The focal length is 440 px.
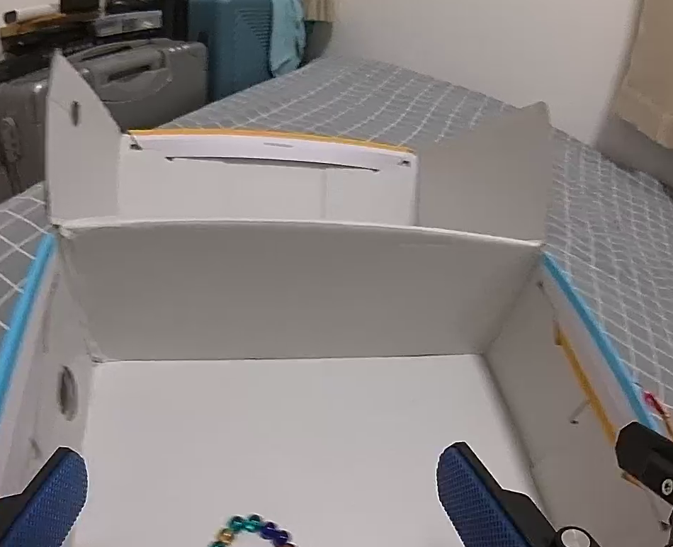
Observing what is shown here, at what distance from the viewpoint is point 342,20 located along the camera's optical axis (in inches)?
46.42

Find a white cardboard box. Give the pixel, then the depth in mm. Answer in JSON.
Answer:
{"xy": [300, 286], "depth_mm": 280}

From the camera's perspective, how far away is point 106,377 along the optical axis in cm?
27.3

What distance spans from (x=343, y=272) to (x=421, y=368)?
0.121m

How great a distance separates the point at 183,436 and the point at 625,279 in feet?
2.307

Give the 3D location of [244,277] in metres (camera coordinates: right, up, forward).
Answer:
(-0.056, -0.002, 0.266)

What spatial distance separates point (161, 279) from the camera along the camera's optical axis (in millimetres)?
251

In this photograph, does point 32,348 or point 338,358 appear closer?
point 32,348

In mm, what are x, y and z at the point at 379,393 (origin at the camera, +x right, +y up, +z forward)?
(34, -89, 318)

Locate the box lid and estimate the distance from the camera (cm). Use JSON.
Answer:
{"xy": [263, 181], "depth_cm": 46.8}

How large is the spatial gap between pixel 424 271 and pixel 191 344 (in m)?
0.170

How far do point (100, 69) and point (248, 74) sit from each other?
1.397 feet

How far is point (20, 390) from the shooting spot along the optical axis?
14.5 cm

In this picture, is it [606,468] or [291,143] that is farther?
[291,143]

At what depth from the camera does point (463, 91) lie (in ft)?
3.628

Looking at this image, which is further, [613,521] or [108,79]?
[108,79]

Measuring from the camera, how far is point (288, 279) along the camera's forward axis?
276 mm

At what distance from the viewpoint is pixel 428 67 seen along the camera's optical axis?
116.5cm

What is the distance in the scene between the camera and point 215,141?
1.475 ft
